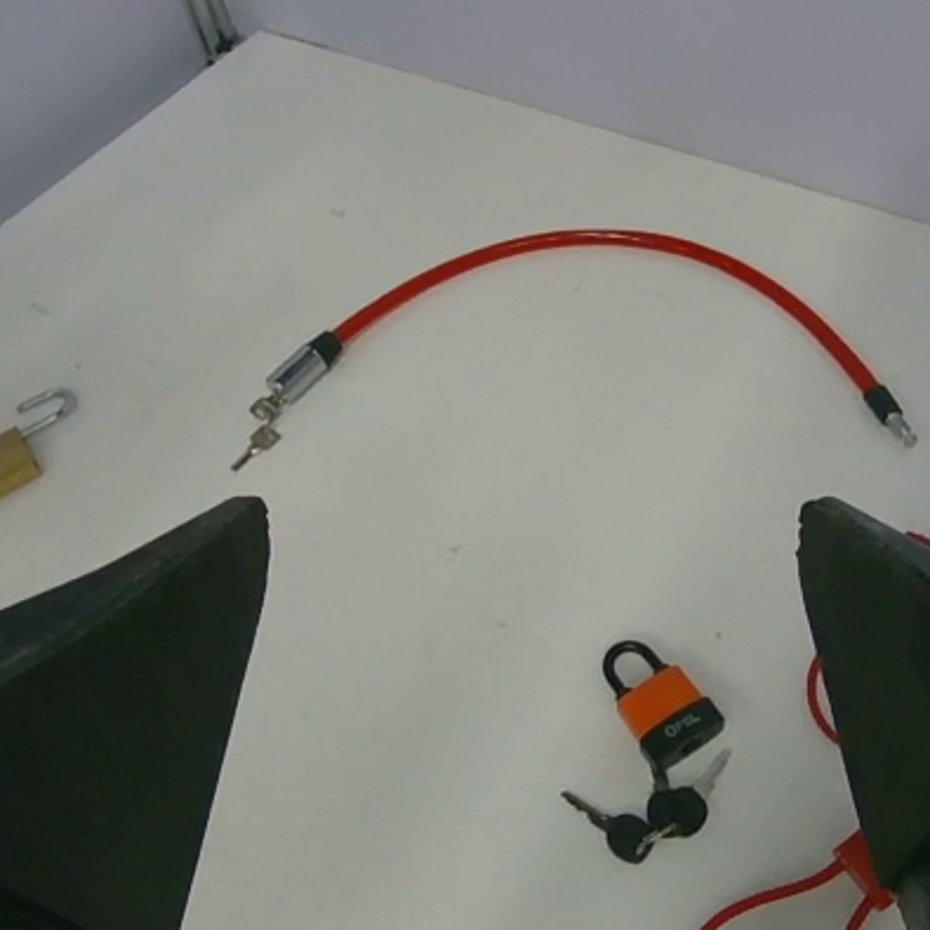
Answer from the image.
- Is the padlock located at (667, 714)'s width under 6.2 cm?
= Yes
